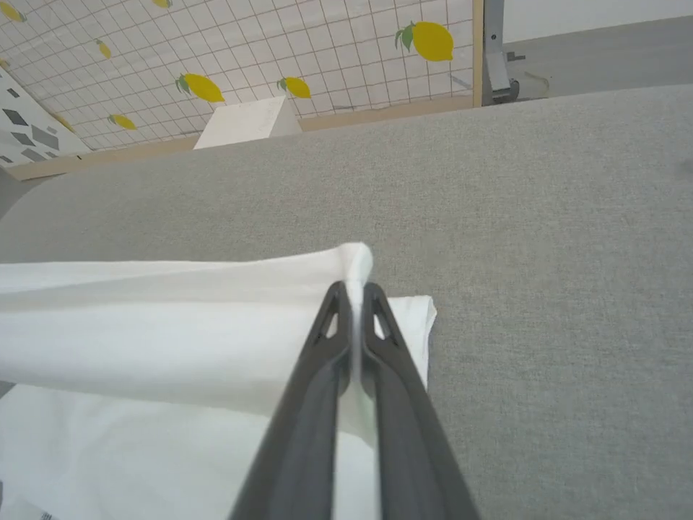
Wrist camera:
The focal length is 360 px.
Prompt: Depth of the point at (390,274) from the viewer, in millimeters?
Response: Estimated at 256mm.

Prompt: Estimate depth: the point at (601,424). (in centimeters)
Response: The point at (601,424) sits about 17.6cm away.

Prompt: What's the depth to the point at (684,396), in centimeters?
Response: Maybe 17.4cm.

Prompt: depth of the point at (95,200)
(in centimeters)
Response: Roughly 45.5cm.

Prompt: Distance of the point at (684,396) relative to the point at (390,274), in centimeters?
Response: roughly 17.1cm

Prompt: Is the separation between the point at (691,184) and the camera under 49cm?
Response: Yes.

